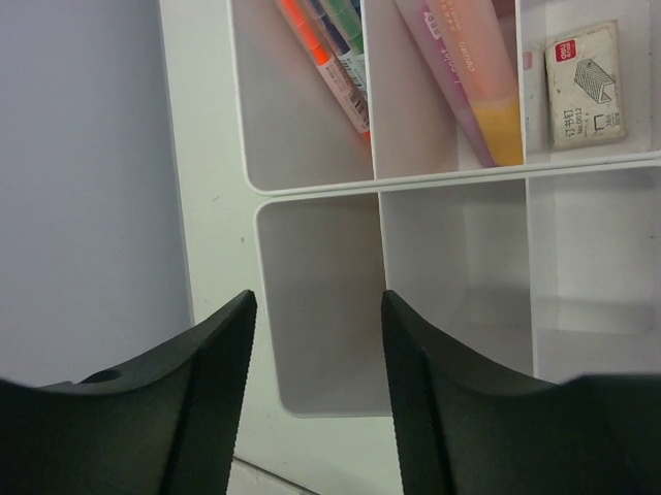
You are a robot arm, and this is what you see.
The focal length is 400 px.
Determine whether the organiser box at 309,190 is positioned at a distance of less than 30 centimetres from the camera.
Yes.

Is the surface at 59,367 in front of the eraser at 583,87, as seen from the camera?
No.

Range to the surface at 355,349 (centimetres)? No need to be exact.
I'd say 21 centimetres.

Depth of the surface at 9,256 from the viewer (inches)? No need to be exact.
Around 13 inches.

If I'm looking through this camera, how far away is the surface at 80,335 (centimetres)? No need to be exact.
Somewhere near 37 centimetres.

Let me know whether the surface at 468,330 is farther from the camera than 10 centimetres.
Yes.

